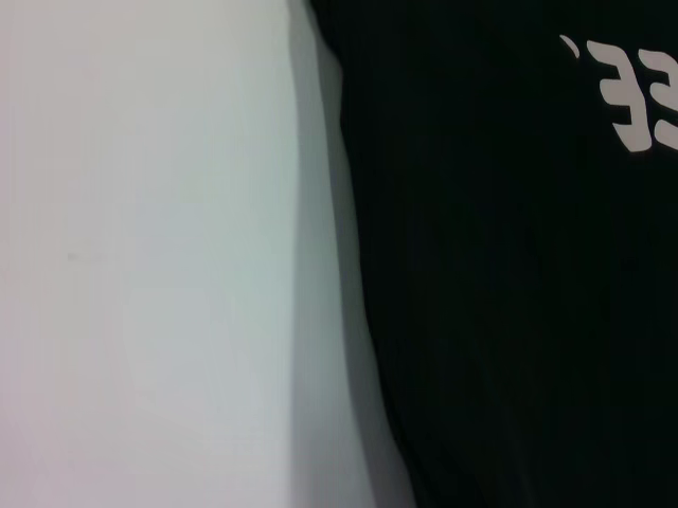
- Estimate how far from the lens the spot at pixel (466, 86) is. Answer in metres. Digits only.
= 0.243
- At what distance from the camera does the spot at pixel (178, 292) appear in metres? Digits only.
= 0.176
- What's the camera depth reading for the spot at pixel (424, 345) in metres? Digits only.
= 0.196
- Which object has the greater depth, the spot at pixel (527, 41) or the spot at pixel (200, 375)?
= spot at pixel (527, 41)
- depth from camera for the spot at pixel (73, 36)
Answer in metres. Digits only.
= 0.179
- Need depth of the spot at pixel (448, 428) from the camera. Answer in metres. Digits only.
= 0.191
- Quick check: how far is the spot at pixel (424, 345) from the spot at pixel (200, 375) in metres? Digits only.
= 0.067
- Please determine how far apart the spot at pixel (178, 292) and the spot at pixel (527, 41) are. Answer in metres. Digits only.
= 0.181
